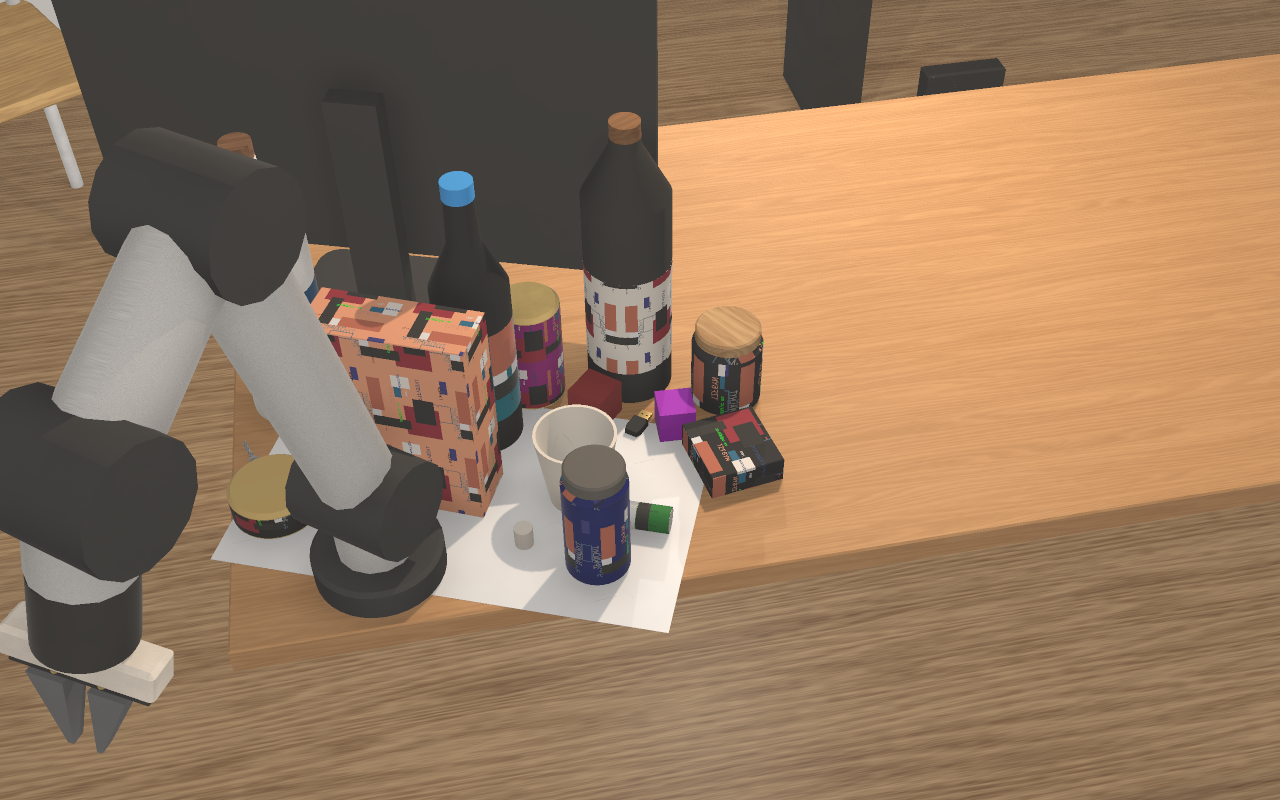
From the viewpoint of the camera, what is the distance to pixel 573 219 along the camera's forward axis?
141.4 cm

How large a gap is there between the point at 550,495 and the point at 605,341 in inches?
6.70

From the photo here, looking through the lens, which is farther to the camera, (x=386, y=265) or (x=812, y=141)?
(x=812, y=141)

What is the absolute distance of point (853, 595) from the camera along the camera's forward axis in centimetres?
230.6

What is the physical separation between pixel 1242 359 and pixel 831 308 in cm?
43.7

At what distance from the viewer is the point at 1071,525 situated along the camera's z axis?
1320 mm

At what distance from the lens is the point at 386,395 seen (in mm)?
1230

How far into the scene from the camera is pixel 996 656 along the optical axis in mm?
2213

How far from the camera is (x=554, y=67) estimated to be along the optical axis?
1.295 metres

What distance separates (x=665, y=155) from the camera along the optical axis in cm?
176.0

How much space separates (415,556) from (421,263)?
462 millimetres

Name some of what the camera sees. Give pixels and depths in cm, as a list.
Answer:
- box [423,385]: 120.9 cm
- USB stick [638,423]: 139.4 cm

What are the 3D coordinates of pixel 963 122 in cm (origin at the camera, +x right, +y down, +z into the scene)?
(42.4, -36.4, 180.8)

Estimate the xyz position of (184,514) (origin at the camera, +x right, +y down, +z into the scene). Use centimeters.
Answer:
(-28.2, 7.1, 85.3)

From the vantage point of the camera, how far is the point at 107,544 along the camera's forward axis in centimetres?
79.8

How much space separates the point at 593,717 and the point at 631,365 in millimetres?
915

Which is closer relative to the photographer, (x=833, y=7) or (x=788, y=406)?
(x=788, y=406)

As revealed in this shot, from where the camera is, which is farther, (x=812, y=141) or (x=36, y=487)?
(x=812, y=141)
